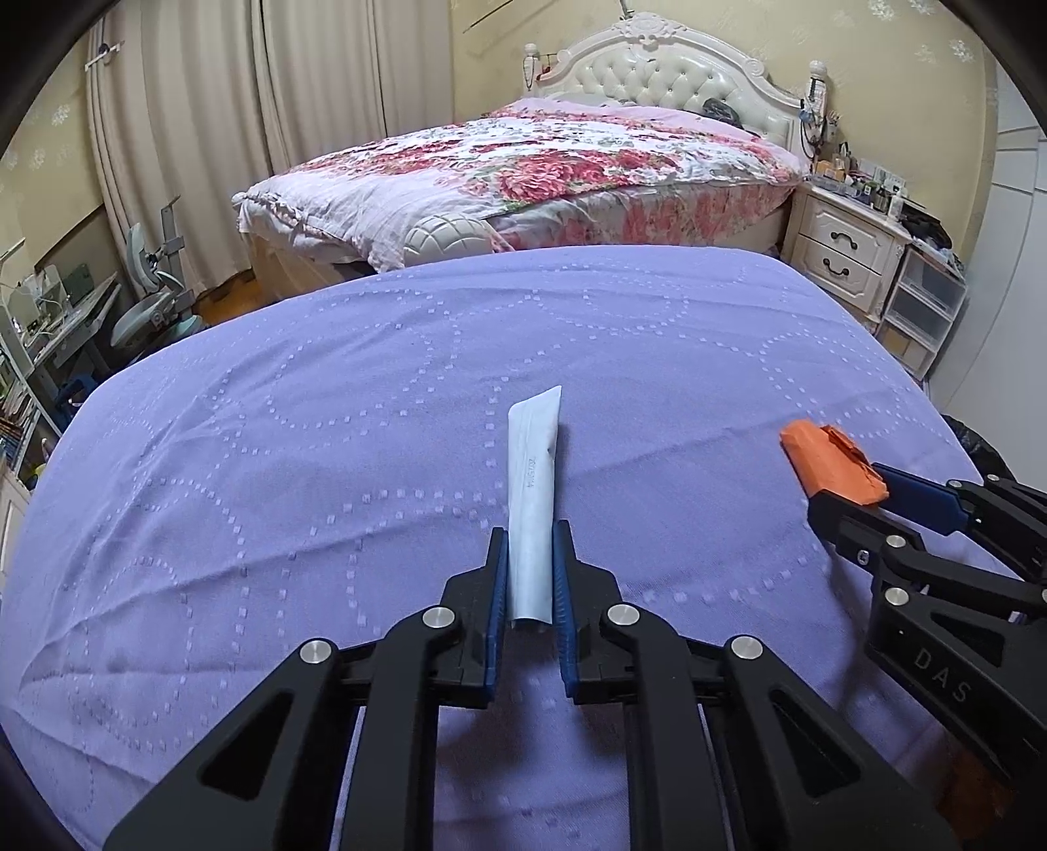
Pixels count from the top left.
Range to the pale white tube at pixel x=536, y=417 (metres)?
0.155 m
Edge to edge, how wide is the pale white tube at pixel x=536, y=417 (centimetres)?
1.5 cm
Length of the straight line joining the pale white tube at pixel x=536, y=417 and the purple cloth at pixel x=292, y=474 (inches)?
4.3 in
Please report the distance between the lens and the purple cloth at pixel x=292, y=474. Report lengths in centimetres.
15.5 cm
